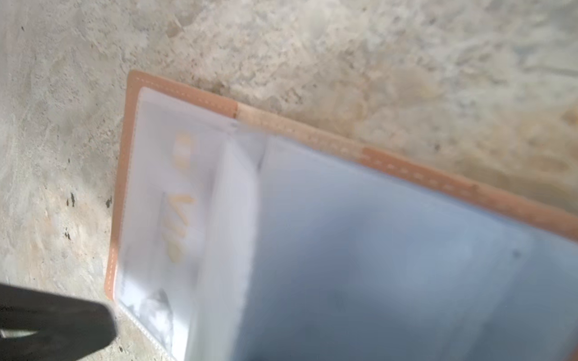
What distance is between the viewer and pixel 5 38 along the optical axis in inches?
9.31

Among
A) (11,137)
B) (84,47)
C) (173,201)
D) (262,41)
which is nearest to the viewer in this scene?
(262,41)

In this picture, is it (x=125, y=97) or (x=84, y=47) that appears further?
(x=84, y=47)

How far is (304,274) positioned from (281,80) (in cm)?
5.4

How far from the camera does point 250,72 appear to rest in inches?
3.99

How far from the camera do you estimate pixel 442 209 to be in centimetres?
7.2

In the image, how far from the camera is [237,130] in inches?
4.07

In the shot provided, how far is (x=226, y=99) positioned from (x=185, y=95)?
0.073 feet

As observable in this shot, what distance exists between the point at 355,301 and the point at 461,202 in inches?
1.30

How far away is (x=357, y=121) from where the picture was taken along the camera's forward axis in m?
0.08

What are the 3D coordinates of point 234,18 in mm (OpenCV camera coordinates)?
(-19, -49, 105)

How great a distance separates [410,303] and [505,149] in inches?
1.42

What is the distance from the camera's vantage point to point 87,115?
0.16 m

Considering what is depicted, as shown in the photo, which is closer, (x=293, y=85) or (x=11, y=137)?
(x=293, y=85)

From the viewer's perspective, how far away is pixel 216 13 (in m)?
0.11

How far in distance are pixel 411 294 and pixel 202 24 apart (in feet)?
0.35

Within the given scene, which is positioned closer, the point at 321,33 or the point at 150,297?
the point at 321,33

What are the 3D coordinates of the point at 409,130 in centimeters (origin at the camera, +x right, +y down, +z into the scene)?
(2.7, -1.0, 7.7)

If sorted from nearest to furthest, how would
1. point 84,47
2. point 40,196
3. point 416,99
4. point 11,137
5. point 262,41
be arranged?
point 416,99 < point 262,41 < point 84,47 < point 40,196 < point 11,137

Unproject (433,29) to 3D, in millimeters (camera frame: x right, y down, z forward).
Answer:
(30, -30, 75)

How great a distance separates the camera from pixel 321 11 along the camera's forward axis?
3.48 inches

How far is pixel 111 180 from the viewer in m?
0.15
